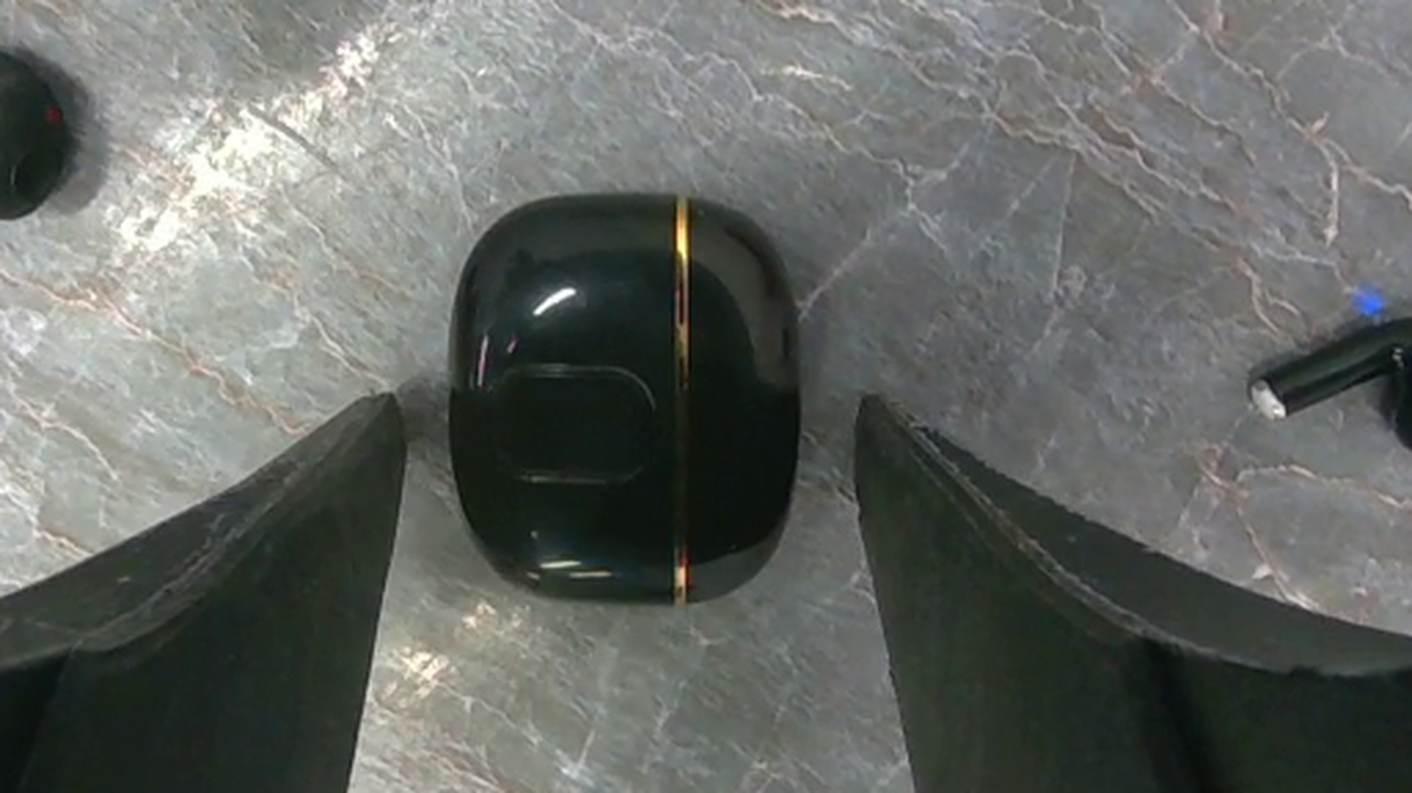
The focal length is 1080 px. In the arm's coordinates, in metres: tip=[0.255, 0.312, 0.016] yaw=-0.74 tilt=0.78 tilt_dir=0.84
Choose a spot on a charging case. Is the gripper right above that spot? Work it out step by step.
Charging case: pixel (593, 342)
Going straight down, the gripper lands at: (627, 424)
Gap right in the picture: about -0.004 m
Gap up in the picture: about 0.014 m
Picture right, in the arm's axes = (cos(yaw), sin(yaw)) = (cos(-0.74), sin(-0.74)) = (0.738, -0.674)
Picture up, in the arm's axes = (-sin(yaw), cos(yaw)) = (0.674, 0.738)
Move = gap right * picture right + gap up * picture up = -0.004 * (0.738, -0.674) + 0.014 * (0.674, 0.738) = (0.006, 0.013) m
Goal = tip + move = (0.255, 0.312) + (0.006, 0.013) = (0.261, 0.325) m
Distance to move = sqrt(0.006^2 + 0.013^2) = 0.014 m
Lined up (within 0.02 m)? 0.014 < 0.02, so yes
